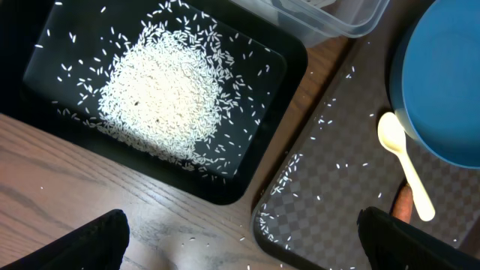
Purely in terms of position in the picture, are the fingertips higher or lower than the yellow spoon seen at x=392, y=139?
lower
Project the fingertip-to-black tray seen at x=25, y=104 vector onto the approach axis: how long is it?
16.6 centimetres
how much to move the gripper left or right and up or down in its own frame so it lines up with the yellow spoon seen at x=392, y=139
right by 18.3 centimetres, down by 6.1 centimetres
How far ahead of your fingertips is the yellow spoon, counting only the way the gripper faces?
19.1 centimetres
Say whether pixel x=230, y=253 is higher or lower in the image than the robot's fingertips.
lower
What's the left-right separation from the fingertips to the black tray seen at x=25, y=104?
left by 22.2 centimetres
